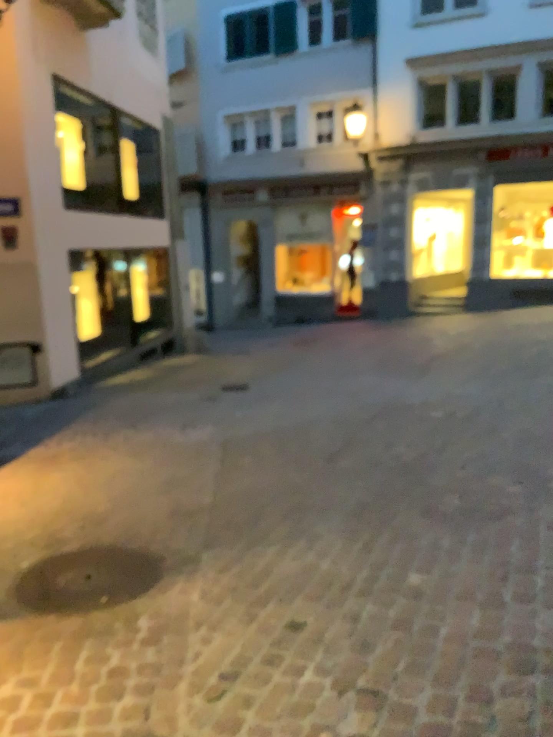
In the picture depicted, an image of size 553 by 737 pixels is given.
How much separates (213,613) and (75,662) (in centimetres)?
57

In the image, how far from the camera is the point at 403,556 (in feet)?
9.57

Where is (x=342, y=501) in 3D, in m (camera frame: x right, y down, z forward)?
(0.40, 0.84, 3.73)

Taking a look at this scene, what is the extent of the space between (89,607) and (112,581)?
238 mm

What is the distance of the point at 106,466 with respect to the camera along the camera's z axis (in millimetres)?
4812

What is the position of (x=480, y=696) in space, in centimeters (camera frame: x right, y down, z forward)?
(63, 103, 190)

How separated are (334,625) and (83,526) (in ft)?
6.06

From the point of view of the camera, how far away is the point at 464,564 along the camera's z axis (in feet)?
9.03

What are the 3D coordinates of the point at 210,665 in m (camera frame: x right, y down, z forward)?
(-0.23, 1.10, 2.24)

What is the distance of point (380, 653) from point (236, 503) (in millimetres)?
1839

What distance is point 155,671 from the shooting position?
88.0 inches

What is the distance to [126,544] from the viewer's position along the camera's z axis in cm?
339

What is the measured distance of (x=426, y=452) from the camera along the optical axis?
446cm

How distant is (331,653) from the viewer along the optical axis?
2211mm

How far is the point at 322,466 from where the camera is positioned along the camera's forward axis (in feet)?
14.6

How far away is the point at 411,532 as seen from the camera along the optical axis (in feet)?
10.4
